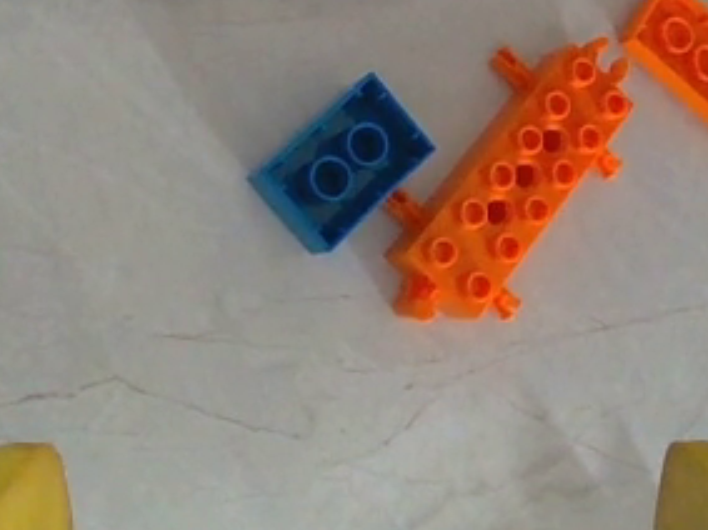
**Question:** Is the blue brick at (364, 146) more than 18 millimeters wide?
**Answer:** Yes.

**Question:** To be placed on the orange clip brick at (464, 241), does the blue brick at (364, 146) have to go down or up in the frame?
**Answer:** Down.

**Question:** Determine whether the orange clip brick at (464, 241) must move left or right to become horizontally centred in the image.
**Answer:** Left.

